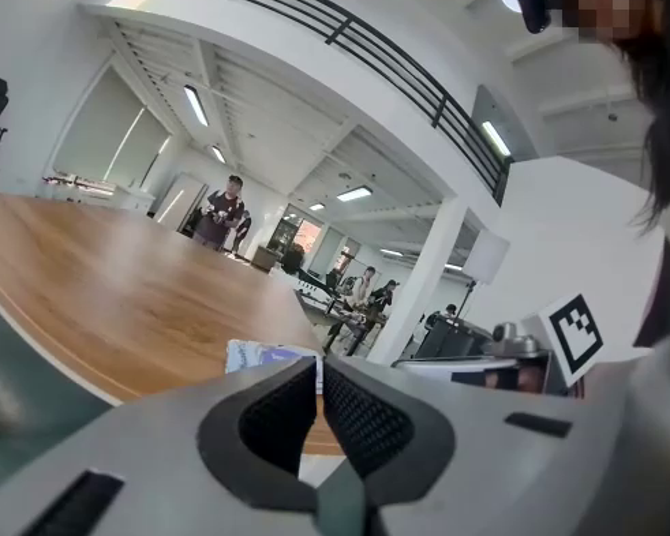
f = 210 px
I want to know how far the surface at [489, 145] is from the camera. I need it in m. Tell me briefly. Roughly 2.42 m from the viewpoint.
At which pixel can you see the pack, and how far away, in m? [261, 355], 0.34 m
